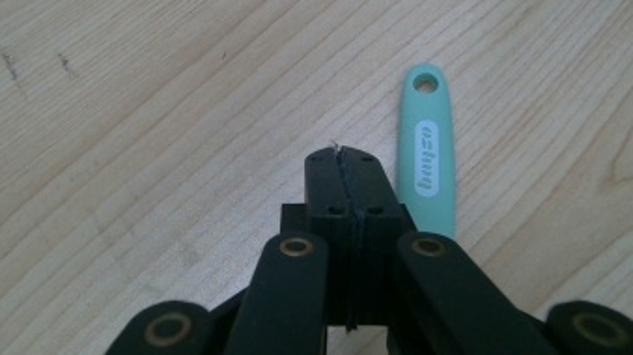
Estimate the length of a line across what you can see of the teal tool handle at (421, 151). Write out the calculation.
Physical size ≈ 1.6 cm
Opposite edges: (398, 151), (452, 151)
Size in pixels = 452 − 398 = 54 px
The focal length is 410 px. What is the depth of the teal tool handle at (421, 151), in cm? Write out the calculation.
Distance from the camera = focal length × physical size / size in pixels = 410 × 1.6 / 54 = 12.1 cm
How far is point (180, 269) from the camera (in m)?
0.14
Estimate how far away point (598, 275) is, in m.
0.12
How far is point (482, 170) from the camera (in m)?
0.13
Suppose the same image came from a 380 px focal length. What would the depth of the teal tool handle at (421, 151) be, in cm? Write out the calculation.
Distance from the camera = focal length × physical size / size in pixels = 380 × 1.6 / 54 = 11.3 cm
